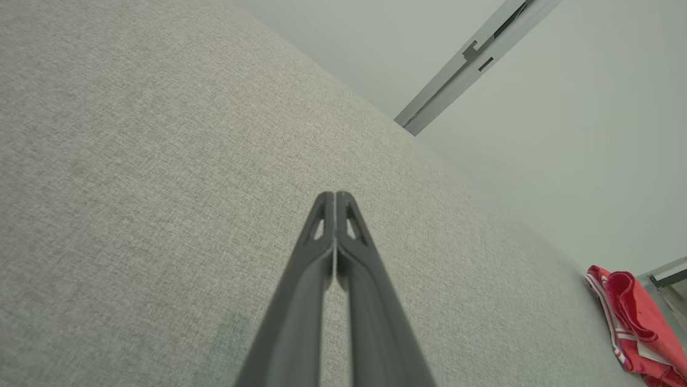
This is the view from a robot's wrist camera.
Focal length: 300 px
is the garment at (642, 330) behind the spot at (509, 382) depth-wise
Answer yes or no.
yes
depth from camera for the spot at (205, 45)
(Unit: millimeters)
266
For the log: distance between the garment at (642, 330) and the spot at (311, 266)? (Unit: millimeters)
553
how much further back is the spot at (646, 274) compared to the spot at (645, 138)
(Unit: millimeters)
267
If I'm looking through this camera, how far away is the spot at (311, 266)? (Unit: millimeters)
73
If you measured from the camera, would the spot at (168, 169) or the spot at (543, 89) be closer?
spot at (168, 169)
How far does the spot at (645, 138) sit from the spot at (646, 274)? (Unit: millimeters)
550
